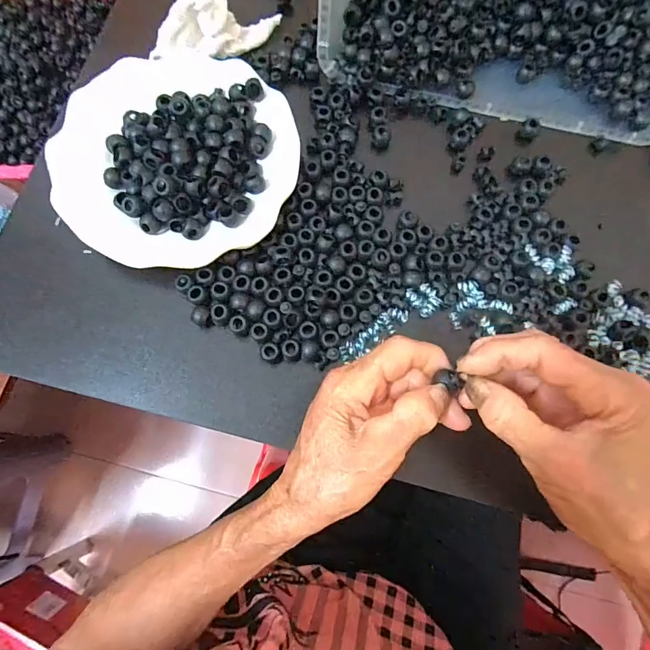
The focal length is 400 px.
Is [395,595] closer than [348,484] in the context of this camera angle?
No

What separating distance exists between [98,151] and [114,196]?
38 millimetres

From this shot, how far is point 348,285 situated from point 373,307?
0.024 meters

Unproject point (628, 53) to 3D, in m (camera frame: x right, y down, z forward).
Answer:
(0.245, -0.220, 0.327)

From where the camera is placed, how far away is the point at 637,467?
181 mm

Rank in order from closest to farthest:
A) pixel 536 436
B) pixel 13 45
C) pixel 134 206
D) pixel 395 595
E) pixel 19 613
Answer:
1. pixel 536 436
2. pixel 134 206
3. pixel 395 595
4. pixel 13 45
5. pixel 19 613

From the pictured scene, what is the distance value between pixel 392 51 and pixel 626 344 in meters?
0.284

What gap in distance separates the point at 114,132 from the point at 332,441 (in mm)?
287

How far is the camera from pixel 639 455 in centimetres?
18.3

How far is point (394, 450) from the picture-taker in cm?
20.8

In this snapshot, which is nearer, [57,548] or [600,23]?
[600,23]

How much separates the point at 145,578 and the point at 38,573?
0.706 meters

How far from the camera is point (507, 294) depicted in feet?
0.967

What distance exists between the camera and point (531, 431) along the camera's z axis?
0.638ft

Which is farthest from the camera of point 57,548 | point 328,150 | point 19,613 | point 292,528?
point 57,548

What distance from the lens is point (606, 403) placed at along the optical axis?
190 mm

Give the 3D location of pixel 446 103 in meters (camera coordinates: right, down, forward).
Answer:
(0.103, -0.187, 0.340)

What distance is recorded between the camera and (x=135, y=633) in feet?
0.844

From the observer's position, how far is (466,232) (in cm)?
30.9

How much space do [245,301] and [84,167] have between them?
15.8 cm

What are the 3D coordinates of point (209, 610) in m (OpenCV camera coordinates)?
(-0.076, 0.188, 0.267)

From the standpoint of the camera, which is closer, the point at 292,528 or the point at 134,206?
the point at 292,528

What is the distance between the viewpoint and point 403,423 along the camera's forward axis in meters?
0.211
